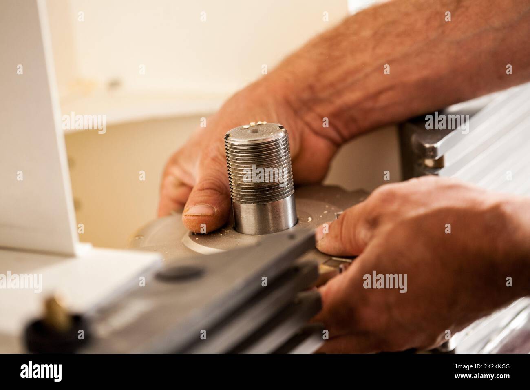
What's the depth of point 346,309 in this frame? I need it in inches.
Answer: 15
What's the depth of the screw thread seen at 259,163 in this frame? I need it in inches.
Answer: 16
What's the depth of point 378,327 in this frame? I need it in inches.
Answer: 15
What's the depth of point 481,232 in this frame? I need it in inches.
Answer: 14
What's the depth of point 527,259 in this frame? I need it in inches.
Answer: 14
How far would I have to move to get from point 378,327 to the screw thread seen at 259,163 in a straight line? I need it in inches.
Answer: 4
